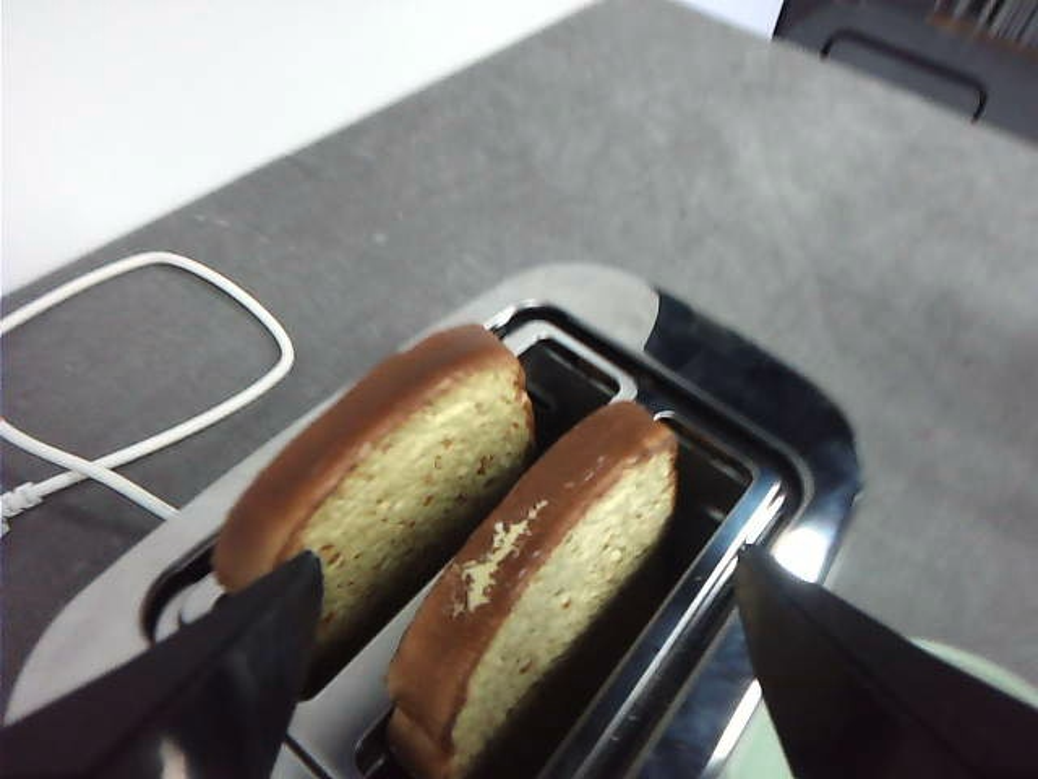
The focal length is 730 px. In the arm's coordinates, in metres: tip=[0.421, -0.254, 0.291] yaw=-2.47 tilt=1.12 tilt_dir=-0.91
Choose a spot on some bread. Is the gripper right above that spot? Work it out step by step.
Bread: at (557, 550)
Going straight down, the gripper lands at: (525, 765)
Offset right in the image ≈ 0.006 m
Offset up in the image ≈ 0.026 m
Image right, in the arm's axes = (cos(yaw), sin(yaw)) = (cos(-2.47), sin(-2.47)) = (-0.783, -0.622)
Image up, in the arm's axes = (-sin(yaw), cos(yaw)) = (0.622, -0.783)
Move = offset right × image right + offset up × image up = 0.006 × (-0.783, -0.622) + 0.026 × (0.622, -0.783) = (0.011, -0.024) m
Target = tip + move = (0.421, -0.254) + (0.011, -0.024) = (0.432, -0.278) m
Distance to move = √(0.011² + (-0.024)²) = 0.026 m
Lined up (within 0.02 m)? 0.026 ≥ 0.02, so no
